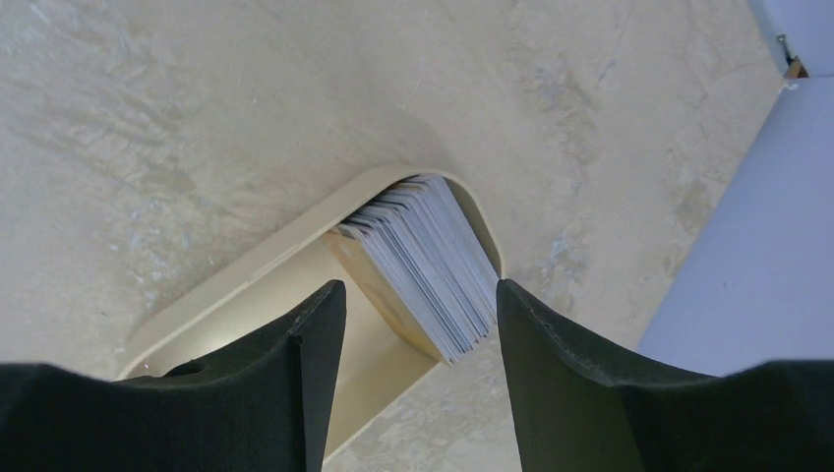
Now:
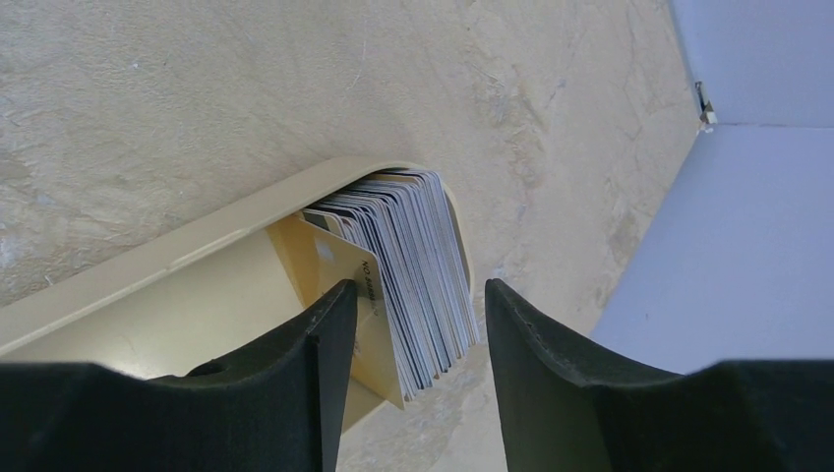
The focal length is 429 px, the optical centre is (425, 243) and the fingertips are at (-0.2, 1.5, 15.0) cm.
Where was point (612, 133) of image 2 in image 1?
[671, 103]
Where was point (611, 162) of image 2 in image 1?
[672, 132]
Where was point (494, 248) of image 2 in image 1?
[552, 222]
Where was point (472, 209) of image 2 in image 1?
[528, 189]
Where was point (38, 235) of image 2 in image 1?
[202, 228]
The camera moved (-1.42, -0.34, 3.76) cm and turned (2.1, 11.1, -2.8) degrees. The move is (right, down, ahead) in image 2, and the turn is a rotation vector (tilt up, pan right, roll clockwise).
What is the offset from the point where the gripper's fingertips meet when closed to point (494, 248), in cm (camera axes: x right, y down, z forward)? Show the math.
Match in image 1: (552, 222)
Lens distortion: small
With the camera's turn undone = (552, 222) rotated by (-2.1, -11.1, 2.8) degrees = (466, 242)
Shift in x = 466 − 494 = -28 px
Pixels from centre = 466 − 425 = 41 px
Depth = (focal length × move right − pixels from centre × move ahead) / shift = (429 × (-1.42) − 41 × 3.76) / (-28) = (-609.18 − 154.16) / (-28) = -763.34 / (-28) = 27.3 cm
Right of the camera = (x − centre x) × depth / focal length = (494 − 425) × 27.3 / 429 = 4.4 cm
Down from the camera = (y − centre y) × depth / focal length = (248 − 243) × 27.3 / 429 = 0.3 cm
Offset = (right, down, depth) − fingertips = (4.4, 0.3, 27.3) − (-0.2, 1.5, 15.0) = (4.6, -1.2, 12.3) cm
Is that point where the fingertips would close? no
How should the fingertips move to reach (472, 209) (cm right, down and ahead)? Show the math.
Match in image 1: (528, 189)
Lens distortion: small
With the camera's turn undone = (528, 189) rotated by (-2.1, -11.1, 2.8) degrees = (445, 209)
Shift in x = 445 − 472 = -27 px
Pixels from centre = 445 − 425 = 20 px
Depth = (focal length × move right − pixels from centre × move ahead) / shift = (429 × (-1.42) − 20 × 3.76) / (-27) = (-609.18 − 75.2) / (-27) = -684.38 / (-27) = 25.3 cm
Right of the camera = (x − centre x) × depth / focal length = (472 − 425) × 25.3 / 429 = 2.8 cm
Down from the camera = (y − centre y) × depth / focal length = (209 − 243) × 25.3 / 429 = -2.0 cm
Offset = (right, down, depth) − fingertips = (2.8, -2.0, 25.3) − (-0.2, 1.5, 15.0) = (3.0, -3.5, 10.3) cm
Is that point where the fingertips would close? no
